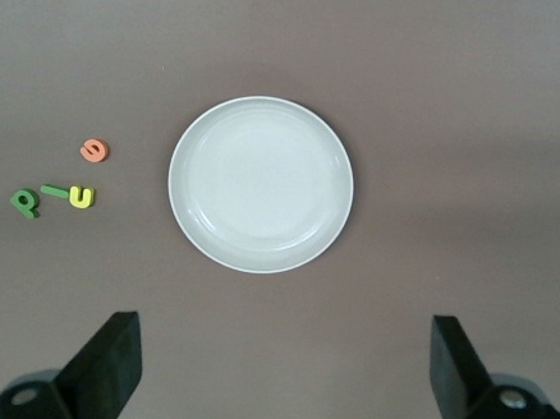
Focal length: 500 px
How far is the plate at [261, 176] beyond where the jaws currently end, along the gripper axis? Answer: 39.0 cm
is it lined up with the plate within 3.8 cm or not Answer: No
